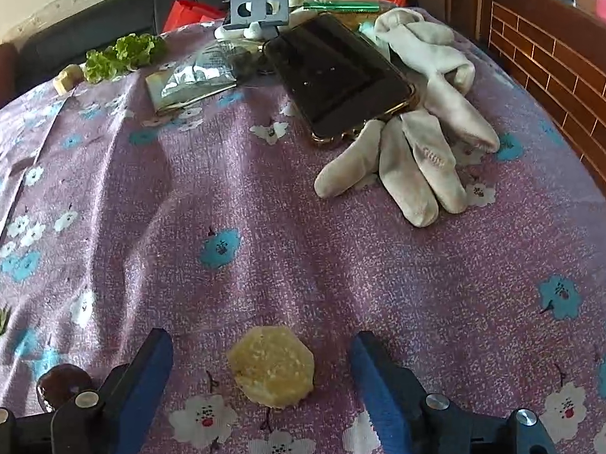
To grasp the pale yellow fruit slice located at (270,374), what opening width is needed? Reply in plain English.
Width-wise, the pale yellow fruit slice located at (270,374) comes in at 3 cm.
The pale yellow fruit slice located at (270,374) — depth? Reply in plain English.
The camera depth at the pale yellow fruit slice located at (270,374) is 11 cm.
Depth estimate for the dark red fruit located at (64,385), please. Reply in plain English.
The distance between the camera and the dark red fruit located at (64,385) comes out to 11 cm.
